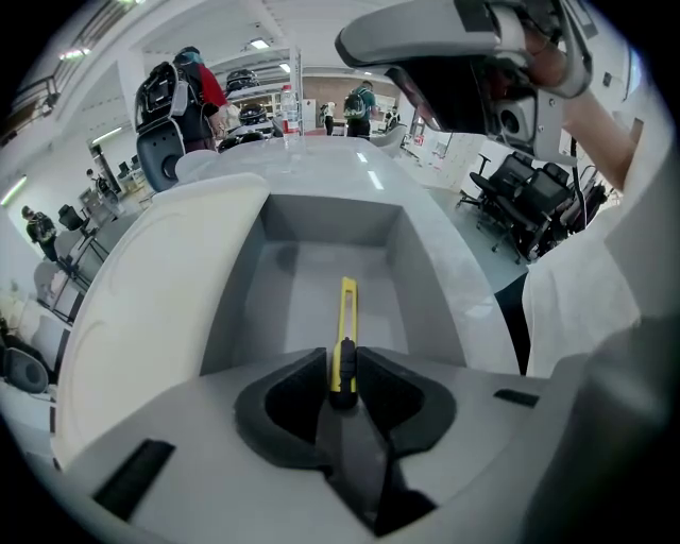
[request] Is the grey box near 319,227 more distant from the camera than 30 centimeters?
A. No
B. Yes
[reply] A
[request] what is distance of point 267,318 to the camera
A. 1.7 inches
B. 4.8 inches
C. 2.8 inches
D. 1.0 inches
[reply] B
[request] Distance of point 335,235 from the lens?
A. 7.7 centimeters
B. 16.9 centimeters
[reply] B
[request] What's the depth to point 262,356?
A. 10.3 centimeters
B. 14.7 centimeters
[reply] A
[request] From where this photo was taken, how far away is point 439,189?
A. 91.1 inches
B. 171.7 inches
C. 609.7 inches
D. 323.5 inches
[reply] A
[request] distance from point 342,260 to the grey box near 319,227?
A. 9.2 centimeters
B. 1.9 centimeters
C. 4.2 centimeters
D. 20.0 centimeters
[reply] C
